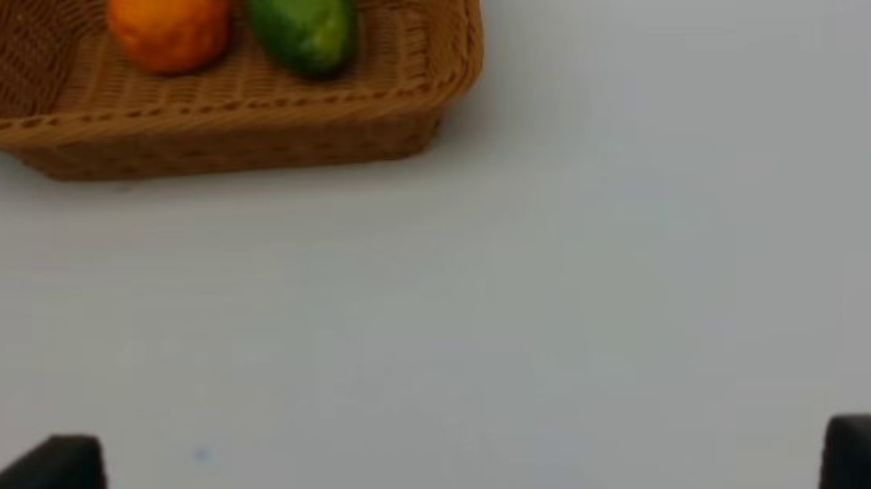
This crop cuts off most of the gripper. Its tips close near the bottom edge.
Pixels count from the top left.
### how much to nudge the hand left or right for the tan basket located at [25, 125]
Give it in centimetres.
left: 20.8 cm

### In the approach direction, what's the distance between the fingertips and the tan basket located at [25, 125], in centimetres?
37.1 cm

